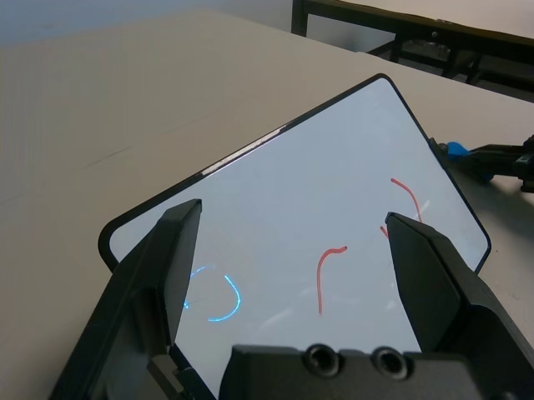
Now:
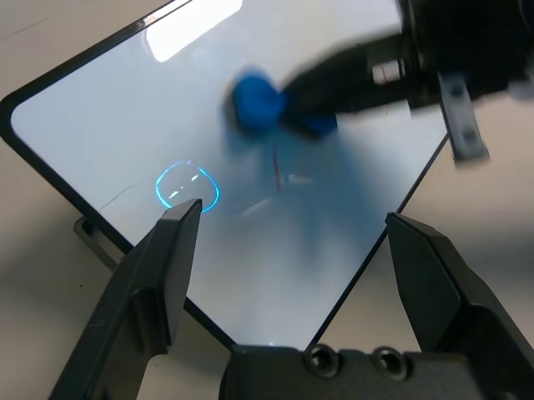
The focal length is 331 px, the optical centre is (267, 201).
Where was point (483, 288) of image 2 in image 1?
on the gripper
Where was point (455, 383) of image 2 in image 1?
on the gripper
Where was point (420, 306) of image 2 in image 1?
on the gripper
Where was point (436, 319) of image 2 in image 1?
on the gripper
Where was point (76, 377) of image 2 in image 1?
on the gripper
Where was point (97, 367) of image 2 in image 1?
on the gripper
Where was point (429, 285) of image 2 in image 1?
on the gripper
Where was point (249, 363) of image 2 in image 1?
on the gripper
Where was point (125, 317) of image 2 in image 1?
on the gripper
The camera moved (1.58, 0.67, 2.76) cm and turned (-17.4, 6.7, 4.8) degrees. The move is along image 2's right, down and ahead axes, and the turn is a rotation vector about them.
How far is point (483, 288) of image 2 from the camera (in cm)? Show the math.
Match in image 1: it moves with the camera, so can't triangulate
Estimated depth ≈ 8.1 cm
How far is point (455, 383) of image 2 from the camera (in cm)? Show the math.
Match in image 1: it moves with the camera, so can't triangulate
Estimated depth ≈ 5.7 cm
